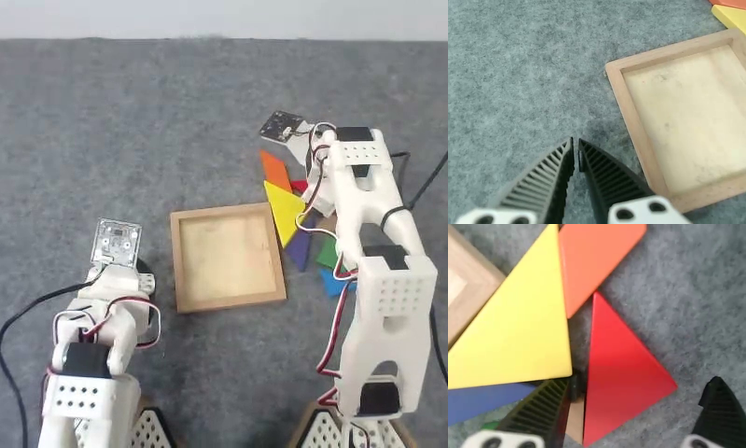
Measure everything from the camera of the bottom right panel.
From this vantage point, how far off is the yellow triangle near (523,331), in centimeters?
9.8 centimeters

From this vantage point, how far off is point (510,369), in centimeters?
10.4 centimeters

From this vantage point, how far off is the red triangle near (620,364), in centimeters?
10.9 centimeters

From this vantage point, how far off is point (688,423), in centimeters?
13.1 centimeters

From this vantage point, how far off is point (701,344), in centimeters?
10.9 centimeters

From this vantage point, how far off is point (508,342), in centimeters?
9.9 centimeters

